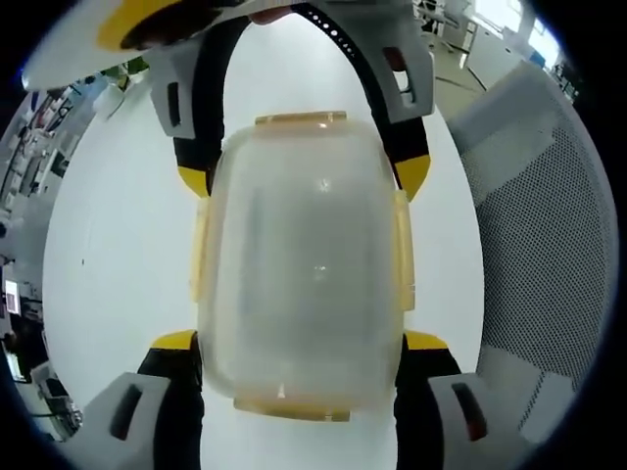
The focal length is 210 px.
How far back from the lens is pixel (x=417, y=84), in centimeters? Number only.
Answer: 6.2
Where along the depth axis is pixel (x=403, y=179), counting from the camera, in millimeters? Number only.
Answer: 109
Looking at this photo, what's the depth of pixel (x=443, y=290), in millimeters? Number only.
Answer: 151
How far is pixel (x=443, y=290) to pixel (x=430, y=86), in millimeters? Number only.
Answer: 159
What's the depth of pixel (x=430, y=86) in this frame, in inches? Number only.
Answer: 2.4
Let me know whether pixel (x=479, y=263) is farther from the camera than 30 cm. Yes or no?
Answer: no
